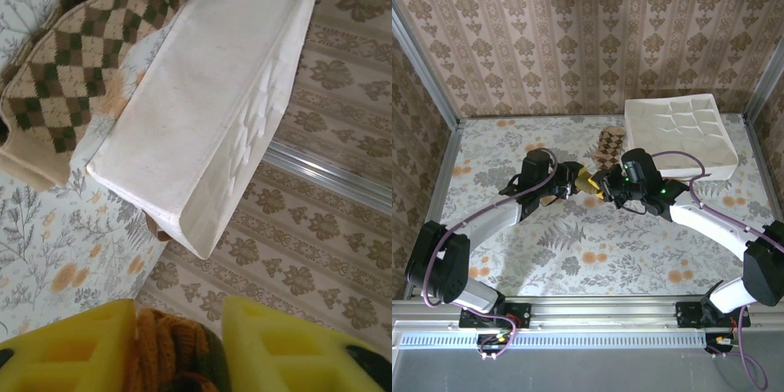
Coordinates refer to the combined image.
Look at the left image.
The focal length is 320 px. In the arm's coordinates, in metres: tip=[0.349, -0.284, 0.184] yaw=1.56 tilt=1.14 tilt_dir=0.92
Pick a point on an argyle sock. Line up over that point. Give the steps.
Argyle sock: at (73, 81)
Going straight down, the gripper lands at: (179, 312)
Gap right in the image: about 0.114 m (measured parallel to the ground, though from here the point appears left of the landing spot)
Gap up in the image: about -0.055 m (measured parallel to the ground, though from here the point appears above the landing spot)
Image right, in the arm's axes = (cos(yaw), sin(yaw)) = (cos(1.56), sin(1.56)) = (0.011, 1.000)
Image up, in the arm's axes = (-sin(yaw), cos(yaw)) = (-1.000, 0.011)
Move = gap right * image right + gap up * image up = 0.114 * (0.011, 1.000) + (-0.055) * (-1.000, 0.011) = (0.056, 0.113) m
Target = tip + move = (0.349, -0.284) + (0.056, 0.113) = (0.405, -0.171) m
Length of the move = sqrt(0.056^2 + 0.113^2) = 0.126 m
Already lined up (within 0.02 m)? 0.126 >= 0.02, so no
